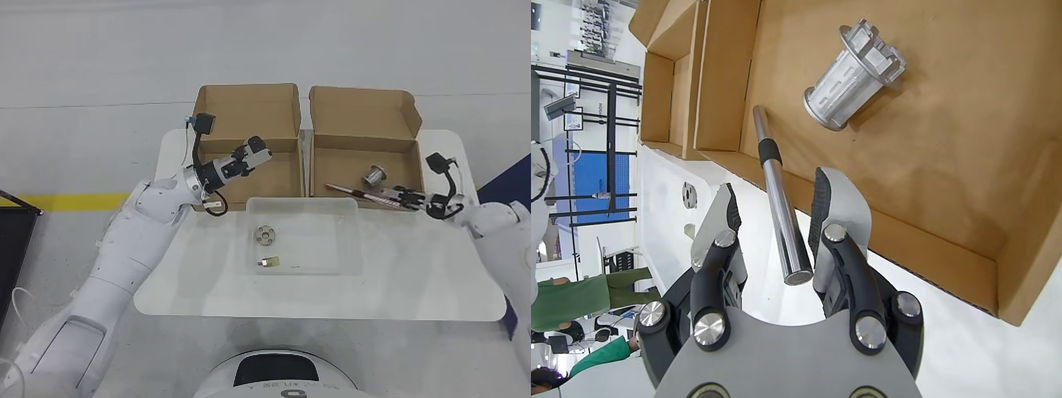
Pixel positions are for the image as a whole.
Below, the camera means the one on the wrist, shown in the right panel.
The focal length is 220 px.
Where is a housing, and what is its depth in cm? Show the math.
Location: (855, 76)
Edge pixels: (808, 112), (883, 40)
Span in the image = √((883 − 808)² + (112 − 40)²) = 104 px
Real span ≈ 6.9 cm
Depth = focal length × real span ÷ span in the image = 220 × 6.9 ÷ 104 = 14.6 cm
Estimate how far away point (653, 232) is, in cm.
44.3
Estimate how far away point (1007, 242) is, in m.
0.115
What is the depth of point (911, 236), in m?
0.135
